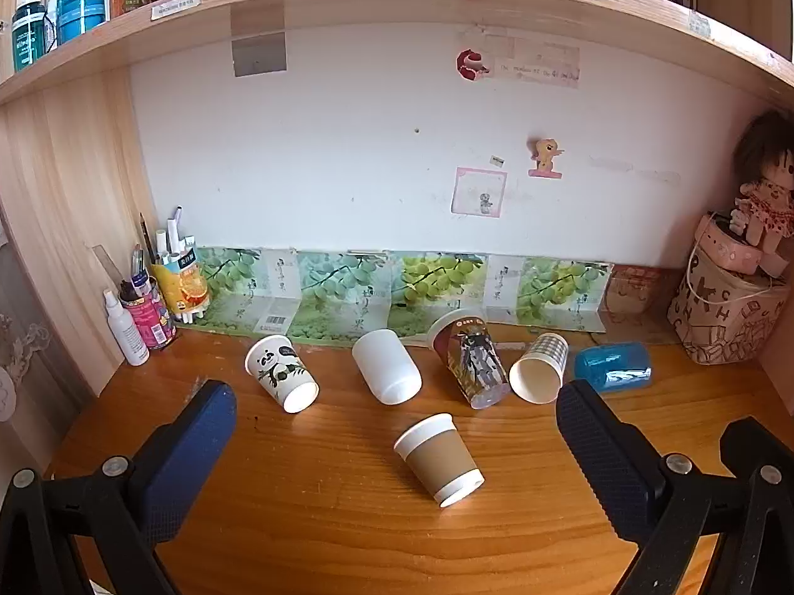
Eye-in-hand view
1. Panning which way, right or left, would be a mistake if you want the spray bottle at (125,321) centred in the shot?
Right
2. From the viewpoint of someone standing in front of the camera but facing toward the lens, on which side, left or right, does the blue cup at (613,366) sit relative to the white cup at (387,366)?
Left
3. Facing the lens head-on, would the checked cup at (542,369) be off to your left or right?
Left
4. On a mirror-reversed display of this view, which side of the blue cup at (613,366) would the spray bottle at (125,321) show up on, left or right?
Right
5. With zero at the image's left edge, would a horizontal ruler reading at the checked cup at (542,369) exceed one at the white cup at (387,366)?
Yes
